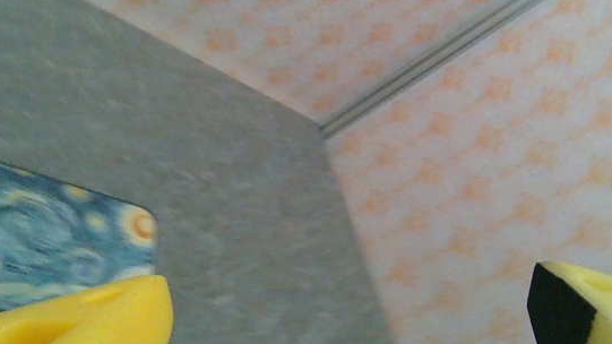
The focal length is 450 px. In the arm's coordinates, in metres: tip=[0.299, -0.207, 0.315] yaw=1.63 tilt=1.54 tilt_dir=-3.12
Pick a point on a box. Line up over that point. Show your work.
Box: at (54, 234)
Where the gripper would land: below the picture
Gap right in the picture ≈ -0.027 m
Gap up in the picture ≈ 0.145 m
Picture right, in the arm's axes = (cos(yaw), sin(yaw)) = (cos(1.63), sin(1.63)) = (-0.059, 0.998)
Picture up, in the arm's axes = (-sin(yaw), cos(yaw)) = (-0.998, -0.059)
Move = gap right × picture right + gap up × picture up = -0.027 × (-0.059, 0.998) + 0.145 × (-0.998, -0.059) = (-0.143, -0.036) m
Target = tip + move = (0.299, -0.207) + (-0.143, -0.036) = (0.156, -0.243) m
Length of the move = √((-0.143)² + (-0.036)²) = 0.147 m
Lined up already (within 0.02 m)? 0.147 ≥ 0.02, so no
